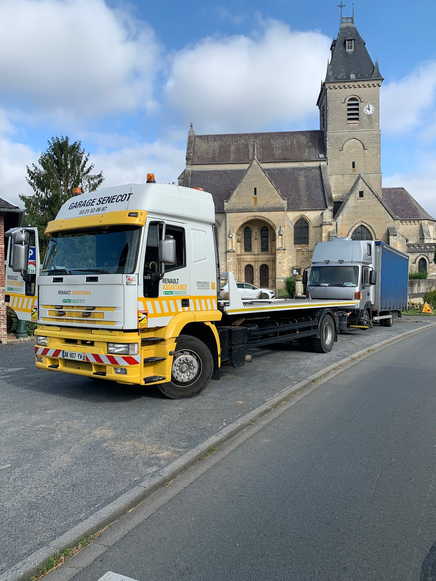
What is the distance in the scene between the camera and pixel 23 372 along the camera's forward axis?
8.68m

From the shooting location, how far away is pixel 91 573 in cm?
269

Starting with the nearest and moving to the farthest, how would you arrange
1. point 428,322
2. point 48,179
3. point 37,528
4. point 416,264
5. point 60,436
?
point 37,528 → point 60,436 → point 428,322 → point 48,179 → point 416,264

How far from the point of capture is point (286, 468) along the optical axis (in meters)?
4.18

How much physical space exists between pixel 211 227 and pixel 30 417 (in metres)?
3.78

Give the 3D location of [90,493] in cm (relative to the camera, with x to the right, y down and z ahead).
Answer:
(-104, 165, 365)

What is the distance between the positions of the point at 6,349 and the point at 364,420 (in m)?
9.54

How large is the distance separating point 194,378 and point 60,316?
83.7 inches

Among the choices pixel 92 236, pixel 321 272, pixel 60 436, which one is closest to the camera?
pixel 60 436

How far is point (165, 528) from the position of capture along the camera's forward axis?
10.4 ft

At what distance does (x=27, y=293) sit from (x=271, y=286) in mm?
41666

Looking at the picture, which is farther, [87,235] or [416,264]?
[416,264]

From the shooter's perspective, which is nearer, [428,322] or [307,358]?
[307,358]

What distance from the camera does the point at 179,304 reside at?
6398 mm

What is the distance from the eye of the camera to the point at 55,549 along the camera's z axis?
286cm

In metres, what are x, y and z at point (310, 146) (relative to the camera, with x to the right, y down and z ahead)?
(11.59, -18.18, 56.38)

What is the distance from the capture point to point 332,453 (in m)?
4.54

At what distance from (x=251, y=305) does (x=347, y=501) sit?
527 cm

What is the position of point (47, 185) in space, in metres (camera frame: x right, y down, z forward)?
(-12.93, -7.93, 33.88)

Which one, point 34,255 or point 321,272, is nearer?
point 34,255

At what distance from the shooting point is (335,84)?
5319 centimetres

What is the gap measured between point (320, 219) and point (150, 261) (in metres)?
44.4

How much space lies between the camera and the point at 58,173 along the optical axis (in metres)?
33.7
